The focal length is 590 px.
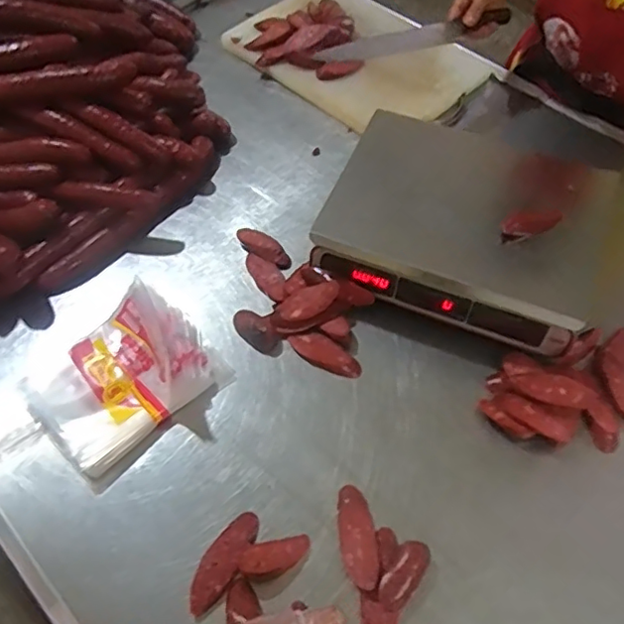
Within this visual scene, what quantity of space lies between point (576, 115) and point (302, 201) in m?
0.50

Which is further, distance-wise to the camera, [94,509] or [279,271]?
[279,271]

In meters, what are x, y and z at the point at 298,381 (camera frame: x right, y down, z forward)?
(-0.018, 0.090, 0.768)

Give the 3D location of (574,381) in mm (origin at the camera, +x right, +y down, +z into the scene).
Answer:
(323, 85, 729)

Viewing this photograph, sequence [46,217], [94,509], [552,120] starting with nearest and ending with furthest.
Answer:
[94,509], [46,217], [552,120]

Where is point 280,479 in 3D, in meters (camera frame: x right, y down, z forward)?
(-0.037, 0.196, 0.694)

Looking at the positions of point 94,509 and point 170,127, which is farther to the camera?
point 170,127

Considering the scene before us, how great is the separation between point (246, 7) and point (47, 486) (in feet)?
3.39

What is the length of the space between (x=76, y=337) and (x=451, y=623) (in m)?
0.56

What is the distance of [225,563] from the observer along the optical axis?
2.075 ft

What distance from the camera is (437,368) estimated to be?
774 mm

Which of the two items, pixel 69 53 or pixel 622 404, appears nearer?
pixel 622 404

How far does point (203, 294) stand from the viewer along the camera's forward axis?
82.7 centimetres

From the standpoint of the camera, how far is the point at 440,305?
0.77 meters

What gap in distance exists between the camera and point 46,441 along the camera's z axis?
708 millimetres

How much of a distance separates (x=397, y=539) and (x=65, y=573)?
361 mm

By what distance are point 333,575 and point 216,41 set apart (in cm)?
99.8

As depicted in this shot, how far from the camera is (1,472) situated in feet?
2.26

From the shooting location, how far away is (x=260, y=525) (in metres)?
0.66

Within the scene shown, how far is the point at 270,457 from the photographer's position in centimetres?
71.1

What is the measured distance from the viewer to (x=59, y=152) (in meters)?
0.83

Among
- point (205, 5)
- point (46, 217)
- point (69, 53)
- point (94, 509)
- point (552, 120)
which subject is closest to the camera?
point (94, 509)

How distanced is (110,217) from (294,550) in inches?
20.68
